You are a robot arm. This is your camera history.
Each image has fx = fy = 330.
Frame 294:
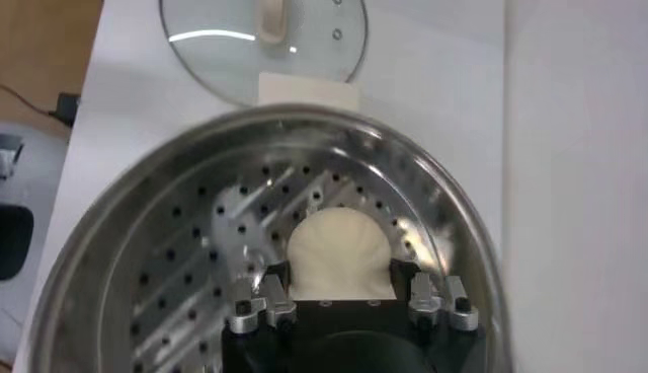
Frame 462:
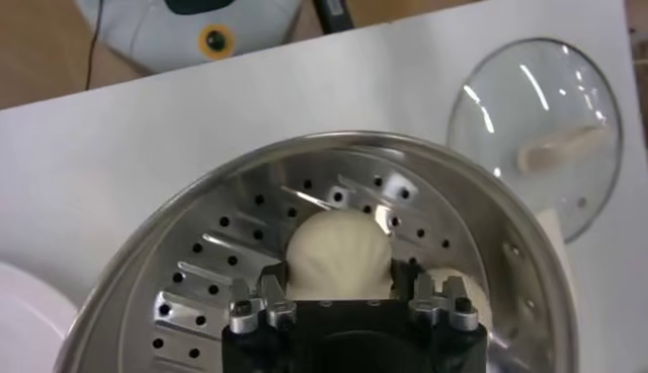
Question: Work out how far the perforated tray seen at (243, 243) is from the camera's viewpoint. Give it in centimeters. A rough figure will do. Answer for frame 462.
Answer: 23

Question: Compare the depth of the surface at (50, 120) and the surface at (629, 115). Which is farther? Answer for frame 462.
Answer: surface at (629, 115)

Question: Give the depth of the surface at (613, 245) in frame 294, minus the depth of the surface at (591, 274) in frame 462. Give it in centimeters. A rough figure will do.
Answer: -12

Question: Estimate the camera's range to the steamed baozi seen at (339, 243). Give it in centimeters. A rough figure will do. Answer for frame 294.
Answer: 23

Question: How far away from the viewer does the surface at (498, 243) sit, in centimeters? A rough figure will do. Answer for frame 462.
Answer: 24

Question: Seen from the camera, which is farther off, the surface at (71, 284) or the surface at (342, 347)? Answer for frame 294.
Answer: surface at (71, 284)

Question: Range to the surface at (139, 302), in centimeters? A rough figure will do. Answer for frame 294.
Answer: 25

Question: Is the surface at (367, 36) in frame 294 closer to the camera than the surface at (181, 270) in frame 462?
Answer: no

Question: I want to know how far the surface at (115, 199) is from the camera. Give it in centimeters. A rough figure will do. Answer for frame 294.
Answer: 19

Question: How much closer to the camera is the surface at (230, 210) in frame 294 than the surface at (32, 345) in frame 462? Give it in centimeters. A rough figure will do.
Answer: 5

